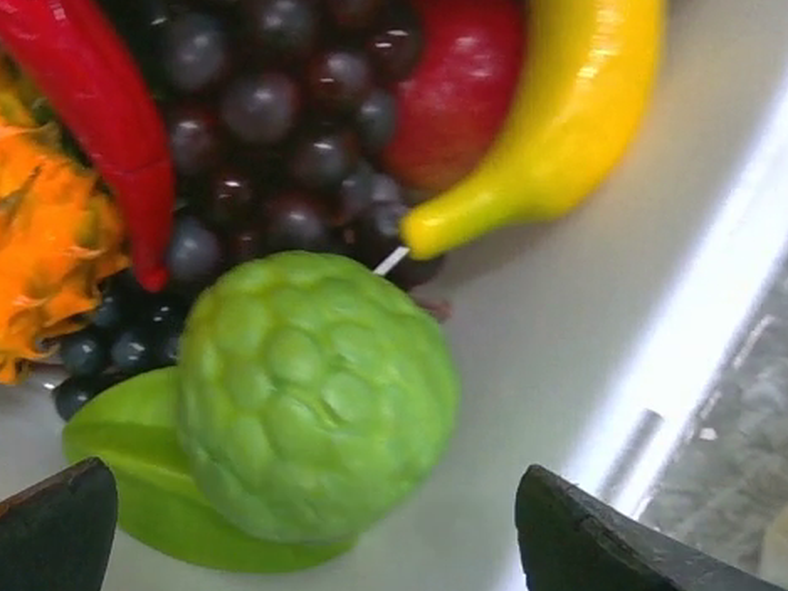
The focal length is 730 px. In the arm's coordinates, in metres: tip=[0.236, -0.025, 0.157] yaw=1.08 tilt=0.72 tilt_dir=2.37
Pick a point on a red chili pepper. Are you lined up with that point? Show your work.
Red chili pepper: at (44, 19)
Going straight down, the gripper lands at: (303, 459)
Error right in the image ≈ -0.052 m
Error up in the image ≈ 0.093 m
Image right, in the arm's axes = (cos(yaw), sin(yaw)) = (cos(1.08), sin(1.08)) = (0.471, 0.882)
Image up, in the arm's axes = (-sin(yaw), cos(yaw)) = (-0.882, 0.471)
Move = error right × image right + error up × image up = -0.052 × (0.471, 0.882) + 0.093 × (-0.882, 0.471) = (-0.107, -0.002) m
Goal = tip + move = (0.236, -0.025) + (-0.107, -0.002) = (0.129, -0.027) m
Distance to move = √((-0.107)² + (-0.002)²) = 0.107 m
Lined up (within 0.02 m)? 0.107 ≥ 0.02, so no
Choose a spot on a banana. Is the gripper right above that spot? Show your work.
Banana: at (593, 19)
Going straight down, the gripper lands at: (303, 459)
Error right in the image ≈ 0.084 m
Error up in the image ≈ 0.106 m
Image right, in the arm's axes = (cos(yaw), sin(yaw)) = (cos(1.08), sin(1.08)) = (0.471, 0.882)
Image up, in the arm's axes = (-sin(yaw), cos(yaw)) = (-0.882, 0.471)
Move = error right × image right + error up × image up = 0.084 × (0.471, 0.882) + 0.106 × (-0.882, 0.471) = (-0.054, 0.124) m
Goal = tip + move = (0.236, -0.025) + (-0.054, 0.124) = (0.182, 0.099) m
Distance to move = √((-0.054)² + 0.124²) = 0.135 m
Lined up (within 0.02 m)? 0.135 ≥ 0.02, so no
